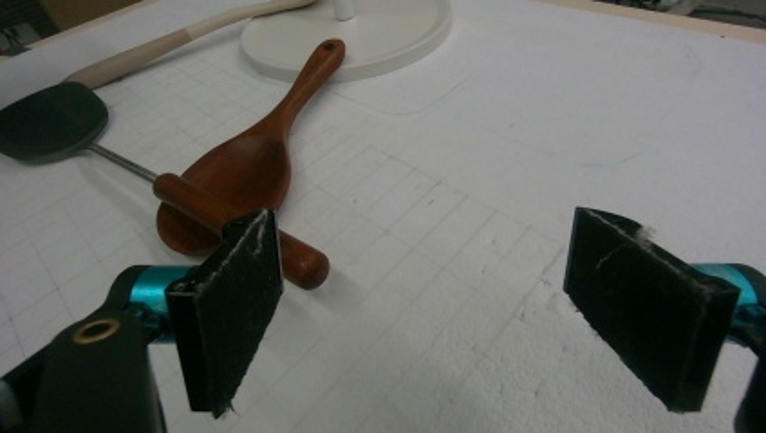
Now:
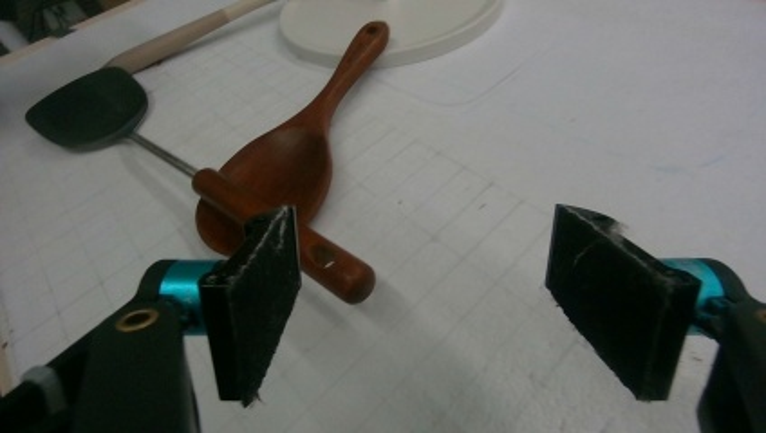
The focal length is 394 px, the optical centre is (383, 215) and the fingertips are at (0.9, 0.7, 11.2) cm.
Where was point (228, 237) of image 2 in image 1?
[189, 237]
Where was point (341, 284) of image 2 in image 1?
[296, 270]
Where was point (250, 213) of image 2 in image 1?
[212, 214]
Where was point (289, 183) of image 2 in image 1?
[250, 186]
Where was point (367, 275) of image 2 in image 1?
[321, 261]
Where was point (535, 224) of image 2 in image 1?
[479, 216]
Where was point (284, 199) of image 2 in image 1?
[246, 201]
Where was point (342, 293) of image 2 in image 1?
[298, 279]
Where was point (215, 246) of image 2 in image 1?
[177, 246]
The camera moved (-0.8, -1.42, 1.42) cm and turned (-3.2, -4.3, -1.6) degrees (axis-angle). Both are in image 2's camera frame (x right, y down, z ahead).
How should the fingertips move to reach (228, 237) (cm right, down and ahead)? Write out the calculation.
In image 1: (189, 237)
Lens distortion: small
With the camera's turn undone = (189, 237) rotated by (3.2, 4.3, 1.6) degrees = (224, 210)
Disparity in y = 210 - 237 = -27 px
Pixels from centre = 210 - 215 = -5 px
Depth = (focal length * move down - pixels from centre * move ahead) / disparity = (394 * (-1.42) - (-5) * 1.42) / (-27) = (-559.48 - (-7.1)) / (-27) = -552.38 / (-27) = 20.5 cm
Right of the camera = (x - centre x) * depth / focal length = (228 - 383) * 20.5 / 394 = -8.1 cm
Down from the camera = (y - centre y) * depth / focal length = (237 - 215) * 20.5 / 394 = 1.1 cm
Offset = (right, down, depth) - fingertips = (-8.1, 1.1, 20.5) - (0.9, 0.7, 11.2) = (-9.0, 0.4, 9.3) cm
Would closing now pinch that exact spot? no
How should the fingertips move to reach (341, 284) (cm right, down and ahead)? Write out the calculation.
In image 1: (296, 270)
Lens distortion: small
With the camera's turn undone = (296, 270) rotated by (3.2, 4.3, 1.6) degrees = (326, 245)
Disparity in y = 245 - 284 = -39 px
Pixels from centre = 245 - 215 = 30 px
Depth = (focal length * move down - pixels from centre * move ahead) / disparity = (394 * (-1.42) - 30 * 1.42) / (-39) = (-559.48 - 42.6) / (-39) = -602.08 / (-39) = 15.4 cm
Right of the camera = (x - centre x) * depth / focal length = (341 - 383) * 15.4 / 394 = -1.6 cm
Down from the camera = (y - centre y) * depth / focal length = (284 - 215) * 15.4 / 394 = 2.7 cm
Offset = (right, down, depth) - fingertips = (-1.6, 2.7, 15.4) - (0.9, 0.7, 11.2) = (-2.5, 2.0, 4.2) cm
Would closing now pinch that exact spot? no
